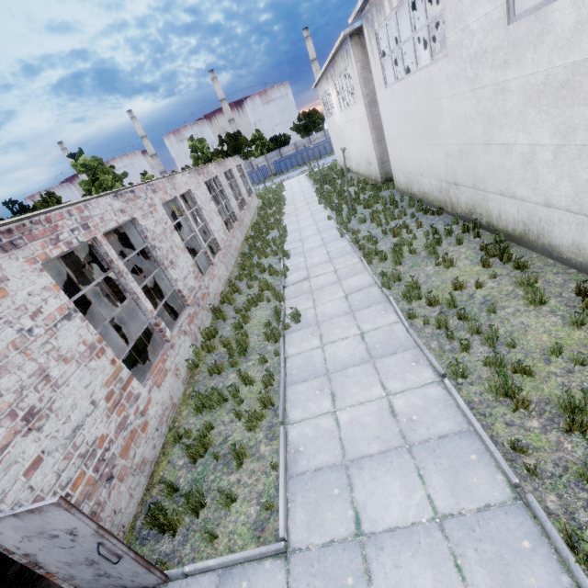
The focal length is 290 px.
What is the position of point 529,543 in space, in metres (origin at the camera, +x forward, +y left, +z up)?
(3.20, -2.57, -2.72)

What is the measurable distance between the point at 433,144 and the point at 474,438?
33.2 feet

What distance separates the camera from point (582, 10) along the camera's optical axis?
461cm

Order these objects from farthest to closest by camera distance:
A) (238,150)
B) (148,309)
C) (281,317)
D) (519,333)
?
(238,150) → (281,317) → (148,309) → (519,333)

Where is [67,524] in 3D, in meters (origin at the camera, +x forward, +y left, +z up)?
(3.29, 2.53, -2.57)

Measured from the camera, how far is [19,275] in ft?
15.4

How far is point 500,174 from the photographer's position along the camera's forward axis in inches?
304

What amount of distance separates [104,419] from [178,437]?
162 cm

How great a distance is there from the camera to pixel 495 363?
5094mm

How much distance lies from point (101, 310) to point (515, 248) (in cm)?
1329

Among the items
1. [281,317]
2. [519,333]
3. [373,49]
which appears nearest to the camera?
[519,333]

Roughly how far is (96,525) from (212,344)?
5.60 meters

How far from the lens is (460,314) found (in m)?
6.54

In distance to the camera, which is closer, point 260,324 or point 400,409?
point 400,409

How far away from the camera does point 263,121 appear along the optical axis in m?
78.6

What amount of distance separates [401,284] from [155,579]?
783cm

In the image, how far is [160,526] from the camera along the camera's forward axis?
4.68 metres

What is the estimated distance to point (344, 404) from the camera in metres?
5.62

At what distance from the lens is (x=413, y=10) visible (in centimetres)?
1286

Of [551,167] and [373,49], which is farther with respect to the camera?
[373,49]

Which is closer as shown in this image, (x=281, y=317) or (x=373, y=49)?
(x=281, y=317)

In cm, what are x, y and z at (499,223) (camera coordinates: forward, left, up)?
(847, -591, 202)

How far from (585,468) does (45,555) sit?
6.66 metres
